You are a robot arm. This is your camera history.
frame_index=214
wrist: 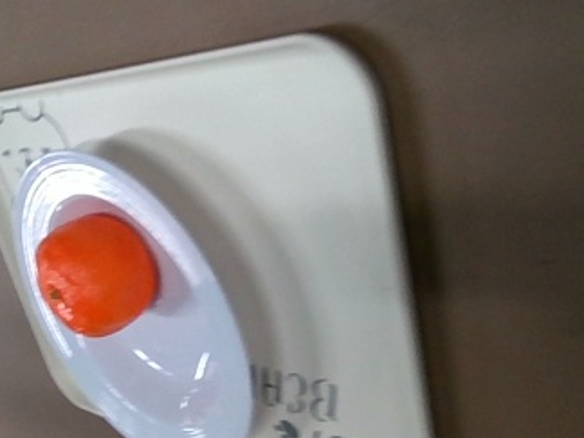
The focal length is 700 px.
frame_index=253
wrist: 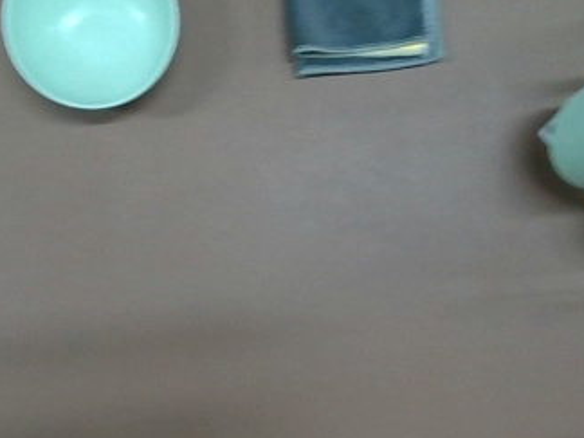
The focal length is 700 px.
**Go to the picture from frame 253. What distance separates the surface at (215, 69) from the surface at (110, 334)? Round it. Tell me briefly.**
About 24 cm apart.

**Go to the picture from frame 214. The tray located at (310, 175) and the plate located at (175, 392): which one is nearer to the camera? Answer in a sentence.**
The tray is nearer the lens.

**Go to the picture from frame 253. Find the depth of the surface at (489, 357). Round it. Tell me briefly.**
Approximately 61 cm.

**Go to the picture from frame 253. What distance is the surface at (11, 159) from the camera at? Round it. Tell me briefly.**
Roughly 60 cm from the viewpoint.

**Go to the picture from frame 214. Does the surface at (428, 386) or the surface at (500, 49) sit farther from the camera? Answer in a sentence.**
That would be the surface at (428, 386).

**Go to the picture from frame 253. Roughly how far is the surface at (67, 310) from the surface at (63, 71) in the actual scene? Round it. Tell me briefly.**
20 cm

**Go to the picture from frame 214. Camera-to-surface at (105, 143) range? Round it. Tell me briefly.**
Estimated at 43 cm.

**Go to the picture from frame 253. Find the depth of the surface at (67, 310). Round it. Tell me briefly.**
60 cm.

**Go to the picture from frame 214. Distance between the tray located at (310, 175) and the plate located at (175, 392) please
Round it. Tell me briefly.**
Estimated: 21 cm.

